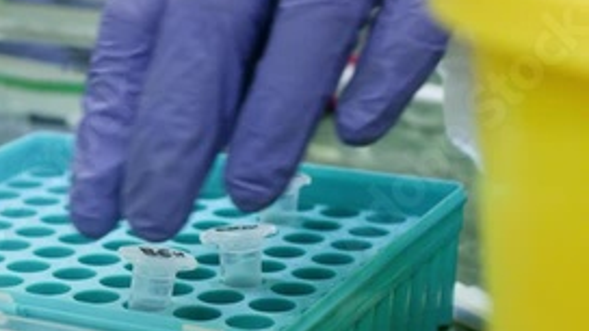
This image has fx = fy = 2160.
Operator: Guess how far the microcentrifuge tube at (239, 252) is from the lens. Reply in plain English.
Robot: I'd say 21.3 inches.
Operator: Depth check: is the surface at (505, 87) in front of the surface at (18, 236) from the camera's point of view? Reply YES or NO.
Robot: YES
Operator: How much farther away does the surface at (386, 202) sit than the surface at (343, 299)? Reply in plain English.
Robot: 3.4 inches.
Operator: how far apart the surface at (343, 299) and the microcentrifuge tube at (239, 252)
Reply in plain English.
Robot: It comes to 1.6 inches.
